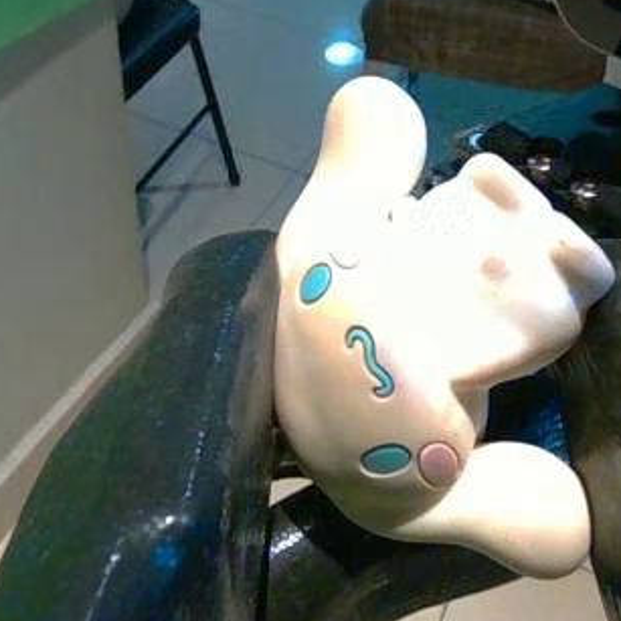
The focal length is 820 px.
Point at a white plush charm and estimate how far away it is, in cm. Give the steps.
Position in the image: (421, 302)
Opposite edges: (279, 311), (576, 337)
Size in pixels = √((576 − 279)² + (337 − 311)²) = 298 px
Actual size ≈ 3.2 cm
Depth = focal length × actual size ÷ size in pixels = 820 × 3.2 ÷ 298 = 8.8 cm
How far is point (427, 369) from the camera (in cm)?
7.9
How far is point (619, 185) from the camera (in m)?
0.130
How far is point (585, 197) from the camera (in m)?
0.128
